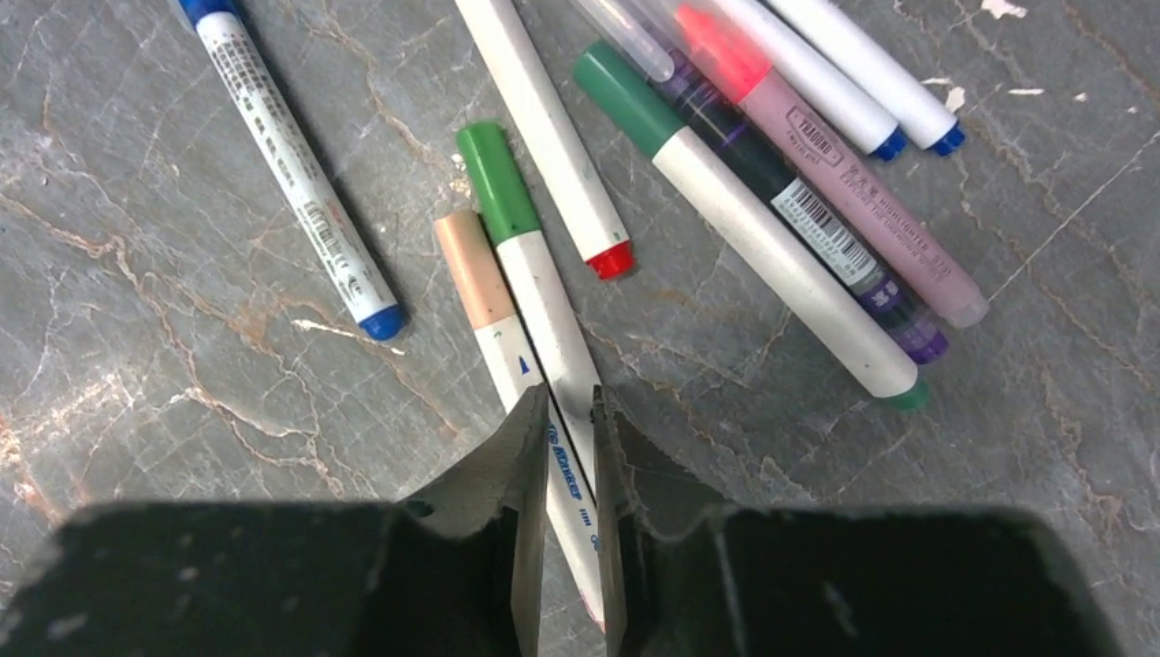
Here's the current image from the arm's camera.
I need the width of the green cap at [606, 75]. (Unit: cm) 1.2 cm
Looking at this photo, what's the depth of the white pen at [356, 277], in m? 0.154 m
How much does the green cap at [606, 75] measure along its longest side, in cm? 3.0 cm
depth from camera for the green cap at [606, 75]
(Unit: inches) 5.8 in
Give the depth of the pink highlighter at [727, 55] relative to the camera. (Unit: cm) 13.9 cm
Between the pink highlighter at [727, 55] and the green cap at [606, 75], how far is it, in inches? 1.1 in
